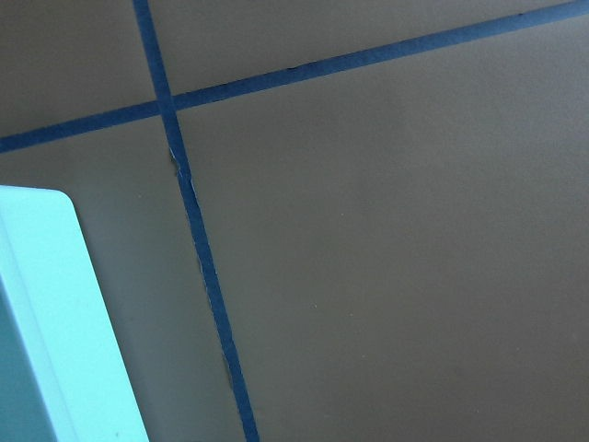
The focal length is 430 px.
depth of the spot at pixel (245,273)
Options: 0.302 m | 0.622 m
0.302 m
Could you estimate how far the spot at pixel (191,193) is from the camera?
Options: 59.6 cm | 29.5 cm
29.5 cm
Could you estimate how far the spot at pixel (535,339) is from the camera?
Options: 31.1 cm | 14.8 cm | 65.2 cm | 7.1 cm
31.1 cm
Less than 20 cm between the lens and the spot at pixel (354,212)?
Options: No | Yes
No
